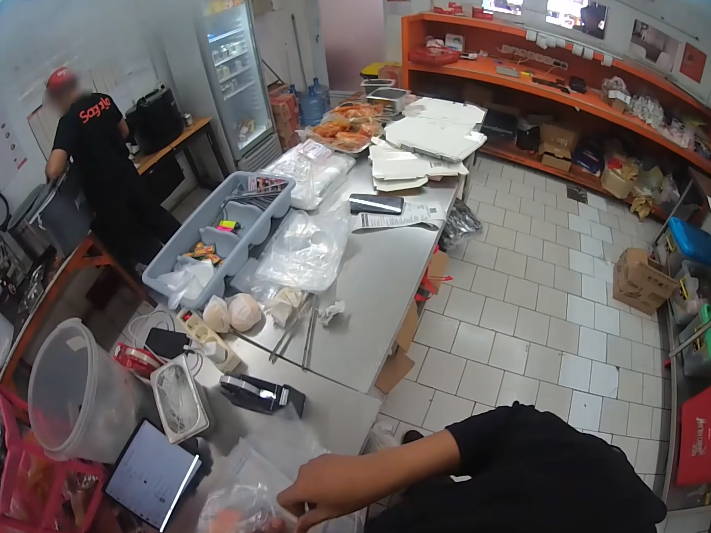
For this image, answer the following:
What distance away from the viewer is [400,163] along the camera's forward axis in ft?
3.538

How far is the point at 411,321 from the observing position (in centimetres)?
133.6

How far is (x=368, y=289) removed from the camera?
2.580ft

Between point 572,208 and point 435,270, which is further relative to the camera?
point 572,208

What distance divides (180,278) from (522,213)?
86.87 inches

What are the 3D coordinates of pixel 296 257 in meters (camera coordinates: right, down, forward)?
(-0.164, -0.024, 0.861)

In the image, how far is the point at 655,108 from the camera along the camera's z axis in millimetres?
1470

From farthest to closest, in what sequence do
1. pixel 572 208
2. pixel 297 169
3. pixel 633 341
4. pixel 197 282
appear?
pixel 572 208 > pixel 633 341 > pixel 297 169 > pixel 197 282

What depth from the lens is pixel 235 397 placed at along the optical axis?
56.1cm

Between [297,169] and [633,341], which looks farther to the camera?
[633,341]

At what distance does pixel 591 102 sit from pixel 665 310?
5.611 feet

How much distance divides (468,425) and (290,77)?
3.732 m

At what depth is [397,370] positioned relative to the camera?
4.370ft

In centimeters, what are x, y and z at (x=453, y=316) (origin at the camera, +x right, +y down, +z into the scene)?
(53.2, 27.4, 163.5)

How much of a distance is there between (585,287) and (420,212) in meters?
1.493

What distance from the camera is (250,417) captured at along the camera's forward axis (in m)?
0.630

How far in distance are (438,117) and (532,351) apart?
50.45 inches

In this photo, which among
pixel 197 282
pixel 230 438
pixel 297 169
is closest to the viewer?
pixel 230 438

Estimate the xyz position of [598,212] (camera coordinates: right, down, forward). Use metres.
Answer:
(2.018, -0.463, 2.028)

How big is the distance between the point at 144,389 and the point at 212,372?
183 mm

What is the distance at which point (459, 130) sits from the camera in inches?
47.25

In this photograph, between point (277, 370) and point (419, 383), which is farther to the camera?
point (419, 383)

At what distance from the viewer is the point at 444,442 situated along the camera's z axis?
30.3cm
